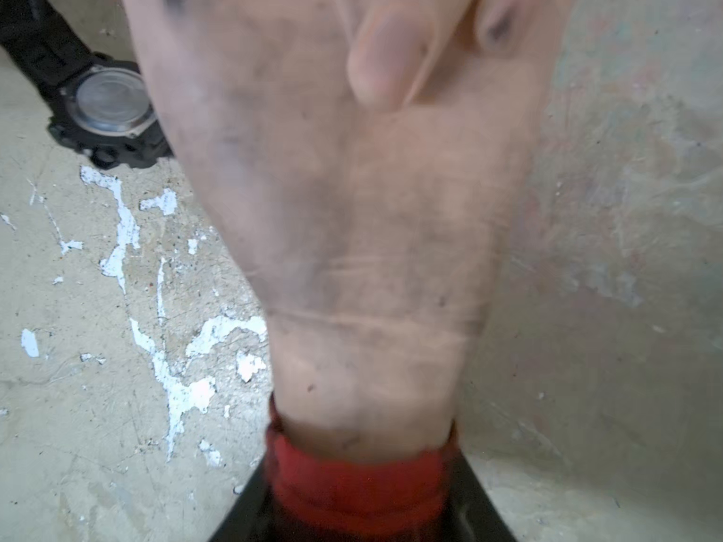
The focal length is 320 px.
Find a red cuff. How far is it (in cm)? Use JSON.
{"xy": [404, 499], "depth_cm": 5.9}
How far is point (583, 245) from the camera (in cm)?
13.0
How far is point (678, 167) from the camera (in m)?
0.125
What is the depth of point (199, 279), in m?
0.166
